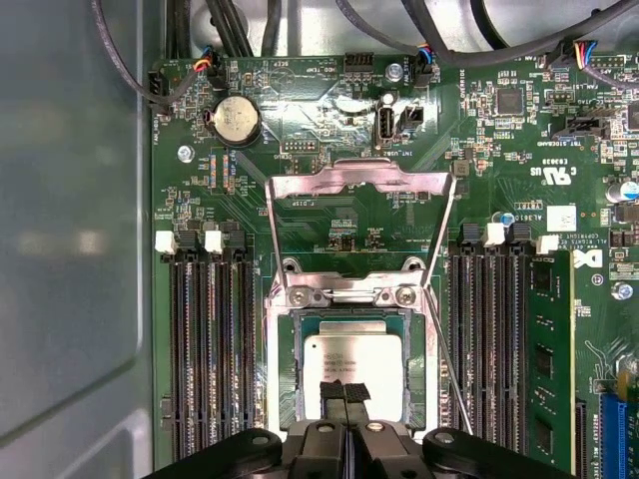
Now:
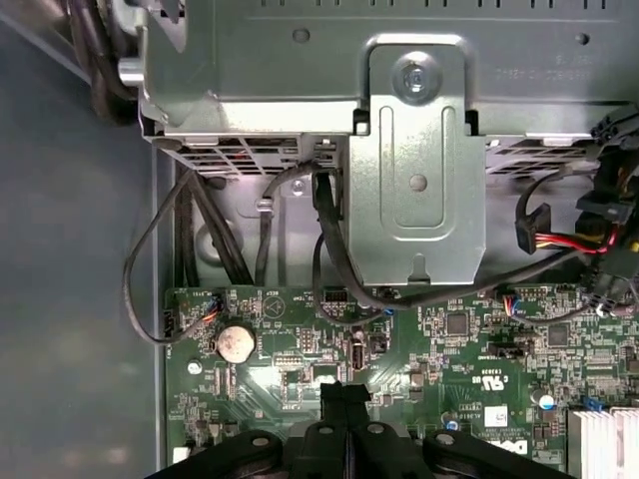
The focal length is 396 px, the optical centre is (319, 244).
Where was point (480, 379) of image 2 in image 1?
[541, 171]
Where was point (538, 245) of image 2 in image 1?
out of view
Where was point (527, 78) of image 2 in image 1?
out of view
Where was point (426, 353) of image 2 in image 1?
[472, 137]
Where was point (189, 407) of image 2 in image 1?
[179, 203]
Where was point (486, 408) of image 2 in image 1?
[549, 208]
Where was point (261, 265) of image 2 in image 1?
[268, 45]
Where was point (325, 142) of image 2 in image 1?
out of view
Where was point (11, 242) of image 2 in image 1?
out of view
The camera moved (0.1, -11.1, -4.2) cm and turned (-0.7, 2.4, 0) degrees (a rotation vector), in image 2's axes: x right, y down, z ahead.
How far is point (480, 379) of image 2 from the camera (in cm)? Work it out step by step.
Match in image 1: (541, 171)
Lens distortion: small
Without the rotation = (541, 171) rotated by (0.7, -2.4, 0) degrees = (520, 168)
Shift in y = 168 − 379 = -211 px
Pixels from centre = 168 − 244 = -76 px
Depth = (focal length × move down − pixels from centre × move ahead) / shift = (396 × (-11.1) − (-76) × (-4.2)) / (-211) = (-4395.6 − 319.2) / (-211) = -4714.8 / (-211) = 22.3 cm
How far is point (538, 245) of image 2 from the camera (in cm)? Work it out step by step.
Match in image 1: out of view, so can't triangulate
Depth ≈ 19.0 cm
